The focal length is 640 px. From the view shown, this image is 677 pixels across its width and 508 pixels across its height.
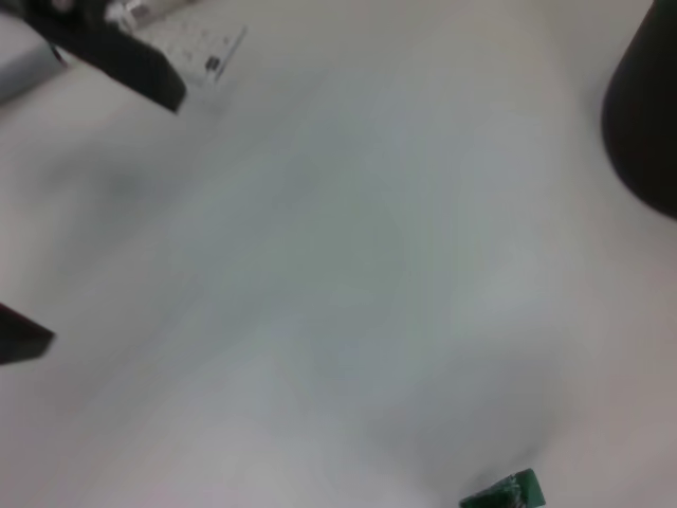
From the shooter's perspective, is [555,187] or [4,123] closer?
[555,187]

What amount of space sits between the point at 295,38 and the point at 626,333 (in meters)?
0.166

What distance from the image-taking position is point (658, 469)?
0.212 m

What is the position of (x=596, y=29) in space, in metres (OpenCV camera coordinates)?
(0.093, -0.084, 0.240)

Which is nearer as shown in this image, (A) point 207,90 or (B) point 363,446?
(B) point 363,446

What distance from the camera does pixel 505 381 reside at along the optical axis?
0.223m

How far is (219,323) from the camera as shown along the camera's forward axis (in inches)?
9.52

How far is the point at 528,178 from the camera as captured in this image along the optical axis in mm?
234

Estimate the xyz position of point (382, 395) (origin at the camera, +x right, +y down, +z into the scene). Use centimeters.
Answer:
(1.3, 5.0, 22.8)

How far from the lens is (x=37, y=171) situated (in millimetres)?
264

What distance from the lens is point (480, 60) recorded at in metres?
0.244

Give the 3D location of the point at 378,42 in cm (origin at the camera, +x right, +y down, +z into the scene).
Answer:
(1.3, -8.3, 25.2)

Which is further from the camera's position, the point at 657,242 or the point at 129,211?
the point at 129,211

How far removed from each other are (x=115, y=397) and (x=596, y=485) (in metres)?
0.173

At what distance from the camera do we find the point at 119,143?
0.261 m

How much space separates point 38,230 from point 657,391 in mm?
238

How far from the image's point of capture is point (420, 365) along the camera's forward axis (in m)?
0.228

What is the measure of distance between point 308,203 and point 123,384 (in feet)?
0.320

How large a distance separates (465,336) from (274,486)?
8.6 centimetres

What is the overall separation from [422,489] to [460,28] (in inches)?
6.72

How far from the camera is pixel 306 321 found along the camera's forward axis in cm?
23.7
